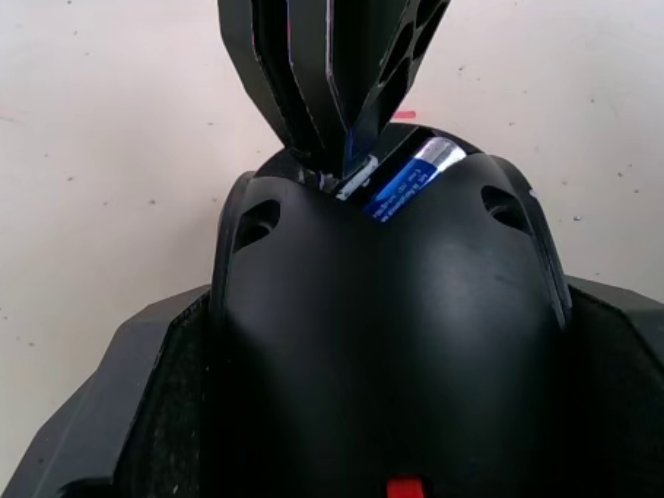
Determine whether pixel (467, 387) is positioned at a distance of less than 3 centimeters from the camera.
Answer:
no
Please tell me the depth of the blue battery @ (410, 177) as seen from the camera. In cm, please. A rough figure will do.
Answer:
10 centimeters
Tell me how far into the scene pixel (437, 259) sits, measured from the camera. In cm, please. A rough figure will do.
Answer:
9 centimeters
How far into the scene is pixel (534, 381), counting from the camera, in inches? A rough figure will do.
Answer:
3 inches
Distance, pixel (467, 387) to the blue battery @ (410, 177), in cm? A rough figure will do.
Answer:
4 centimeters
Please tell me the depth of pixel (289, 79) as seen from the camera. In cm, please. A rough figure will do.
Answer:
9 centimeters
